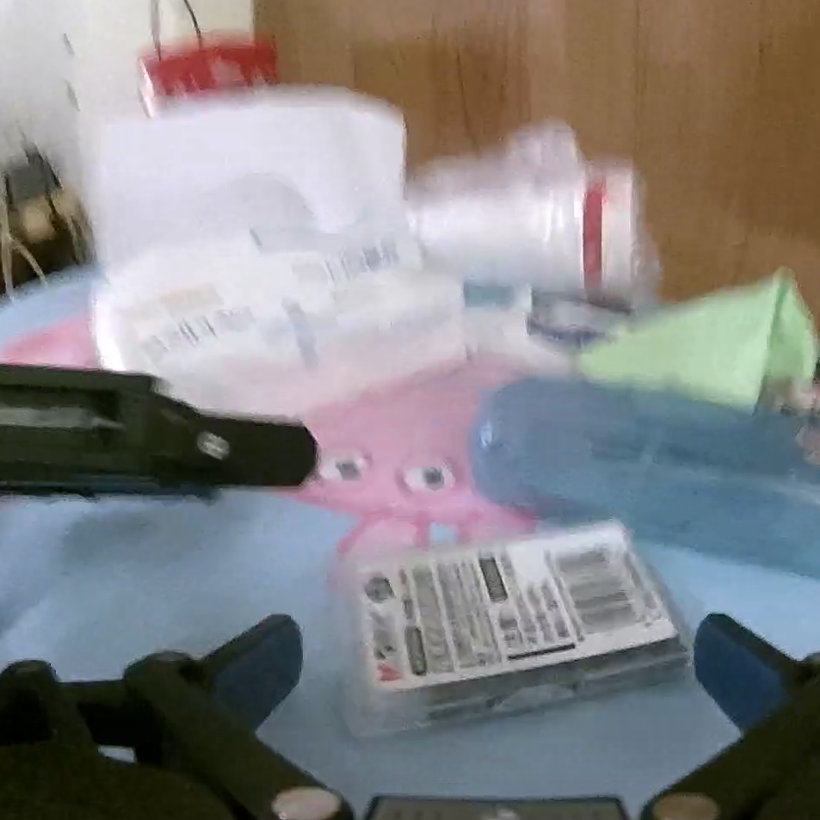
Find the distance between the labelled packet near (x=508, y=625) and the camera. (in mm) 149mm.
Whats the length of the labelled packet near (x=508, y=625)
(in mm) 77mm.
